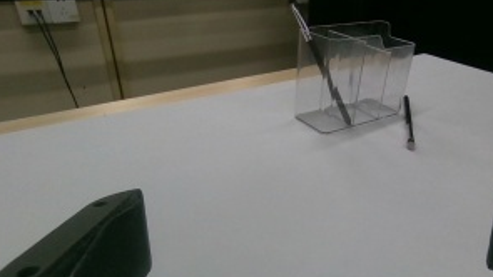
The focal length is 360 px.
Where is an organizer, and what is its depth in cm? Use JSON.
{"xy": [366, 57], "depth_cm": 37.5}
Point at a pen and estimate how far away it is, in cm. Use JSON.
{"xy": [408, 146], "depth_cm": 38.2}
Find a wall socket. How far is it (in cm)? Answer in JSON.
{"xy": [59, 9], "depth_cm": 119.4}
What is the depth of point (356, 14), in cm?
132.0
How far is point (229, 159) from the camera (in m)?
0.346
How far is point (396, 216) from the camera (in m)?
0.283
